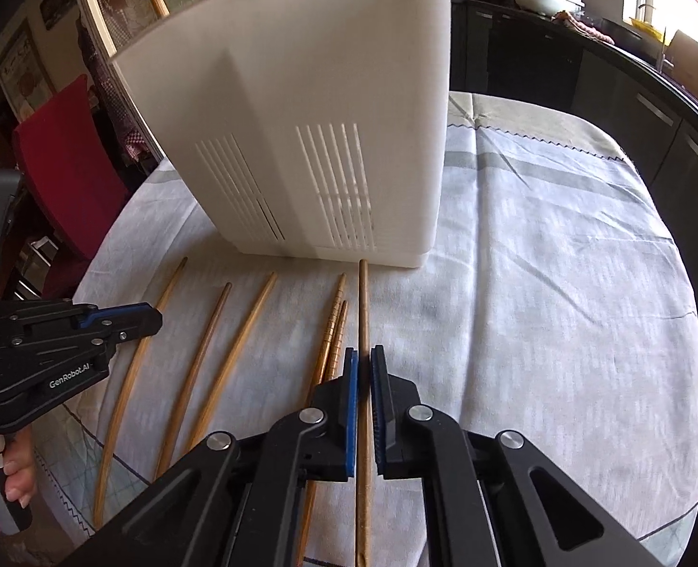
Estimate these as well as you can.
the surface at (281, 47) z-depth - 2.6 inches
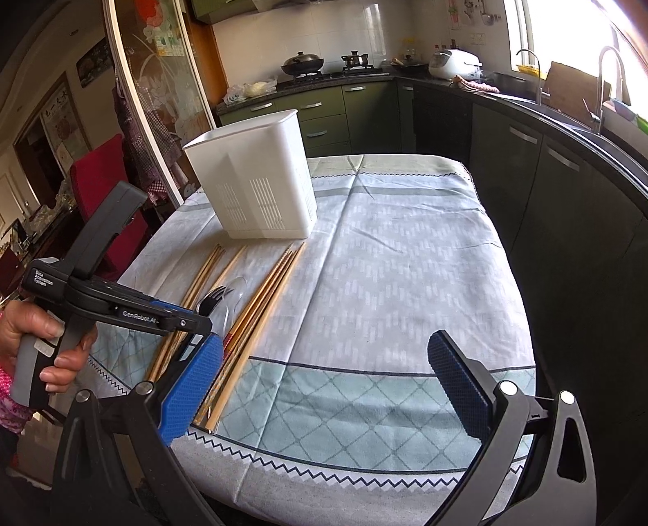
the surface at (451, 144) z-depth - 41.1 inches
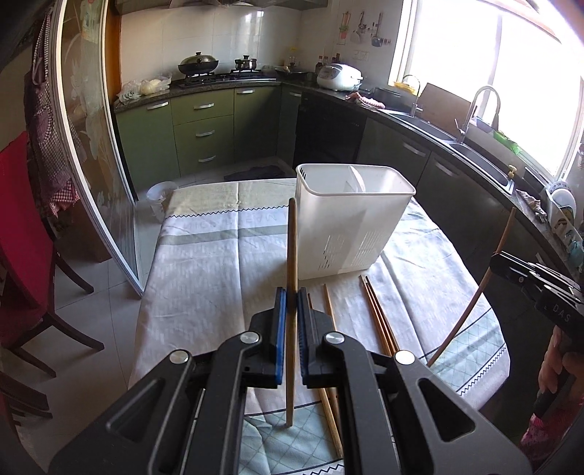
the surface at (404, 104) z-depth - 47.7 inches
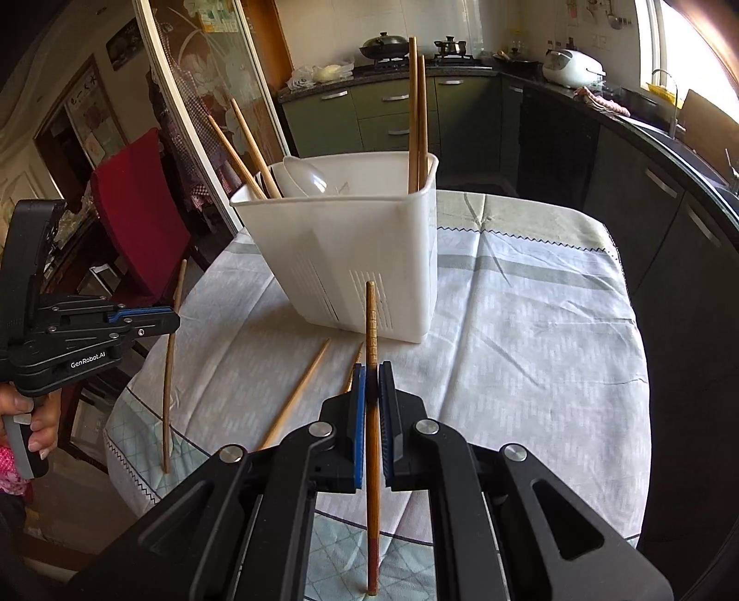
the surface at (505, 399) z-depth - 8.2 inches
